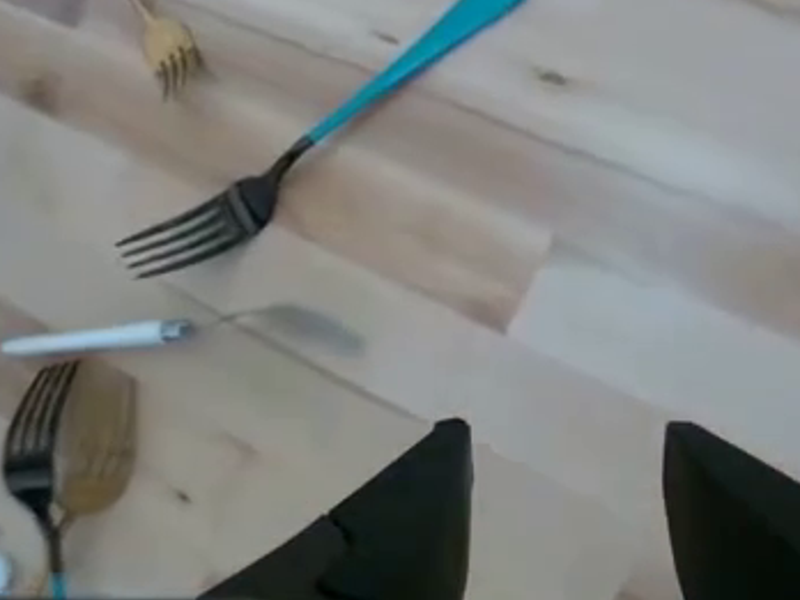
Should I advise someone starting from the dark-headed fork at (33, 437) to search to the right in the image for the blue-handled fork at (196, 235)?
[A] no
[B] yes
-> B
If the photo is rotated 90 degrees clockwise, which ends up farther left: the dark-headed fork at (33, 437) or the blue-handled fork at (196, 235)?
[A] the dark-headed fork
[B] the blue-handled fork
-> A
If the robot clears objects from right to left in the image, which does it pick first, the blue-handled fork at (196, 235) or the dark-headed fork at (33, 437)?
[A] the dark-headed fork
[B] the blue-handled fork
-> B
